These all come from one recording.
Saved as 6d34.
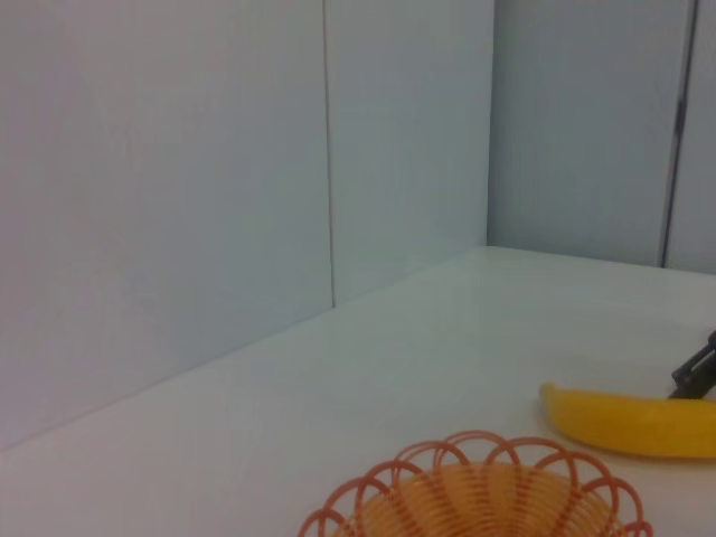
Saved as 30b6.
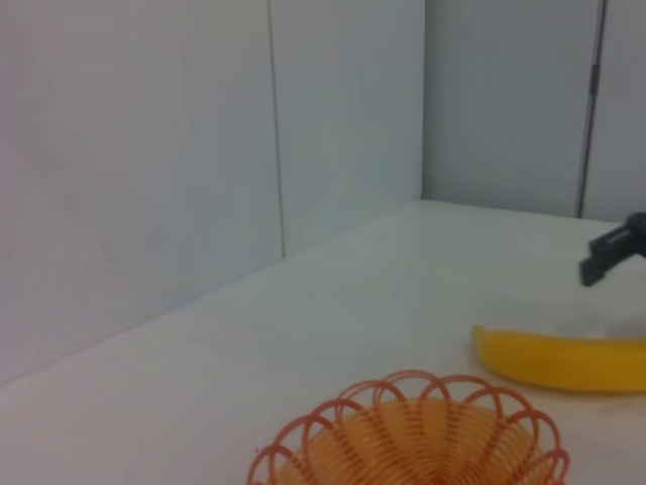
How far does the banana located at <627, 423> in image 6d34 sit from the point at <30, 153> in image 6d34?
It comes to 456 mm.

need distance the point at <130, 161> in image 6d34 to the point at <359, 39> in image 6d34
I get 329 mm.

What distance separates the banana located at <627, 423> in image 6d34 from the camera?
That's 473 mm.

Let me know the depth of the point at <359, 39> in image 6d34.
Depth: 760 mm.

